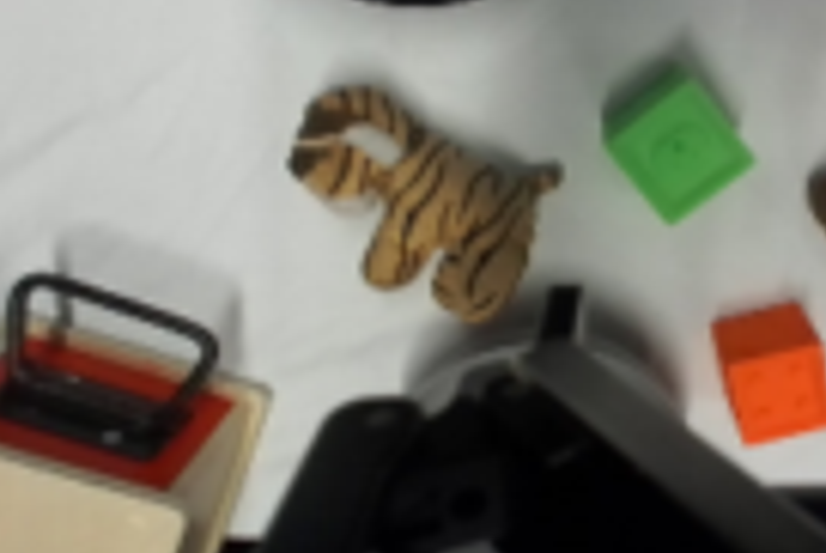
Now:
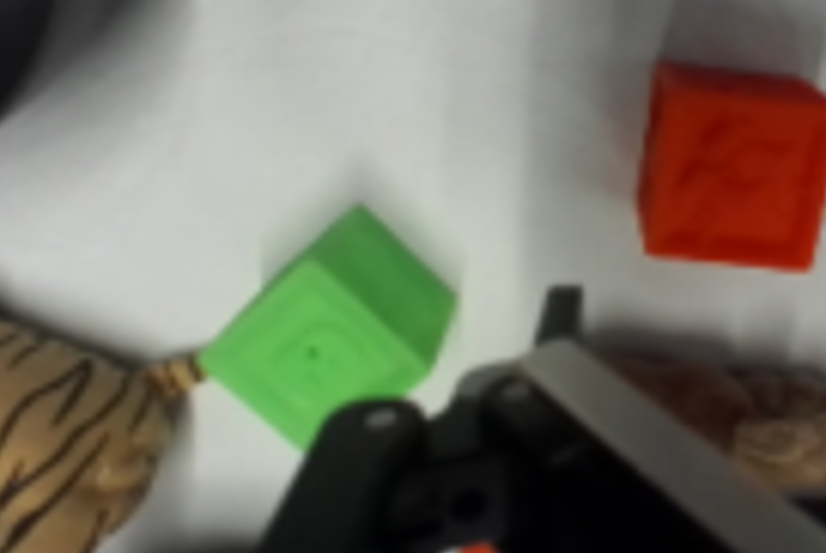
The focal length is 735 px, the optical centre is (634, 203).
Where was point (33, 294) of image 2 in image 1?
[442, 121]
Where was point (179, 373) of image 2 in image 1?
[541, 179]
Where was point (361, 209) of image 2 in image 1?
[683, 64]
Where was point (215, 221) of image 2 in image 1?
[579, 71]
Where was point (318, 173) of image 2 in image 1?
[656, 38]
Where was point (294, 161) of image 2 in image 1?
[641, 28]
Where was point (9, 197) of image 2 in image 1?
[440, 47]
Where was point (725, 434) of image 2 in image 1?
out of view
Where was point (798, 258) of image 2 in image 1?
out of view
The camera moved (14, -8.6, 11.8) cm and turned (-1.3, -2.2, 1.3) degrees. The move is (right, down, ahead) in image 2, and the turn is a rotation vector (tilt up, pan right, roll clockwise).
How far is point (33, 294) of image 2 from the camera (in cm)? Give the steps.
Same point in image 1: (442, 121)
Lens distortion: small
With the camera's turn undone = (442, 121) rotated by (1.3, 2.2, -1.3) degrees = (469, 109)
Parallax in x = 469 - 33 = 436 px
Pixels from centre = 469 - 634 = -165 px
Depth = (focal length * move right - pixels from centre * move ahead) / parallax = (735 * 14 - (-165) * 11.8) / 436 = (10290 - (-1947)) / 436 = 12237 / 436 = 28.1 cm
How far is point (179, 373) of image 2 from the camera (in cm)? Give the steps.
Same point in image 1: (541, 179)
Lens distortion: small
With the camera's turn undone = (541, 179) rotated by (1.3, 2.2, -1.3) degrees = (569, 164)
Parallax in x = 569 - 179 = 390 px
Pixels from centre = 569 - 634 = -65 px
Depth = (focal length * move right - pixels from centre * move ahead) / parallax = (735 * 14 - (-65) * 11.8) / 390 = (10290 - (-767)) / 390 = 11057 / 390 = 28.4 cm
